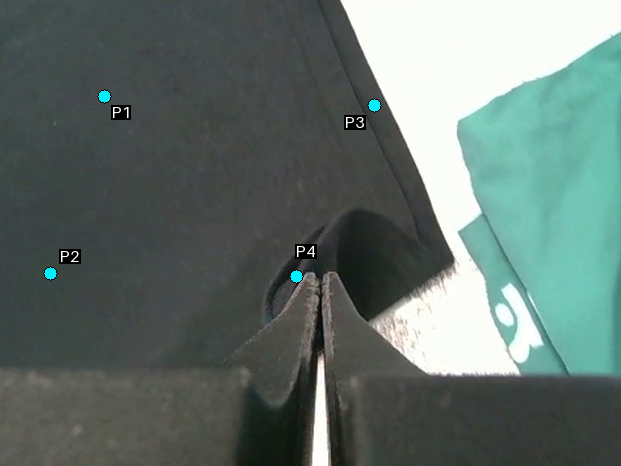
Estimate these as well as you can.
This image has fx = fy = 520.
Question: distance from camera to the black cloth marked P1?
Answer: 32.5cm.

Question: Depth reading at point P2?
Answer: 32.1cm.

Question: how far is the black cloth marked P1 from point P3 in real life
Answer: 17.5cm.

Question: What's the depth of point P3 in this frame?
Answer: 26.4cm.

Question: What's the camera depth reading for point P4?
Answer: 25.5cm.

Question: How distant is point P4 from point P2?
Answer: 16.7cm.

